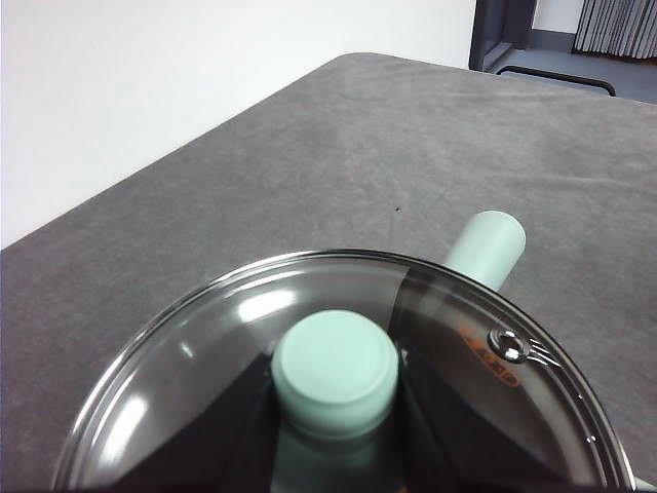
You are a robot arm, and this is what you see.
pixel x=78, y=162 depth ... 475 millimeters.
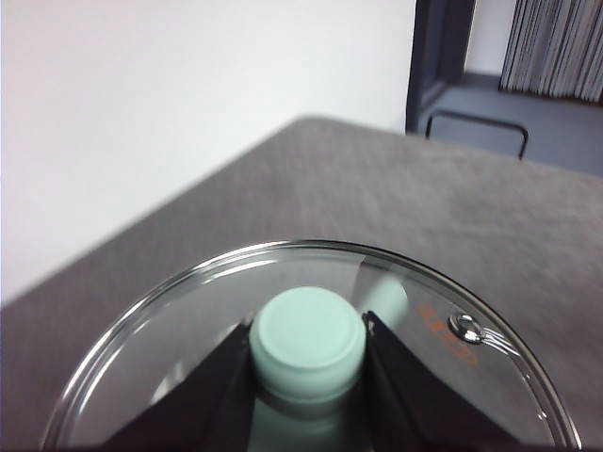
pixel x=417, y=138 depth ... 802 millimeters.
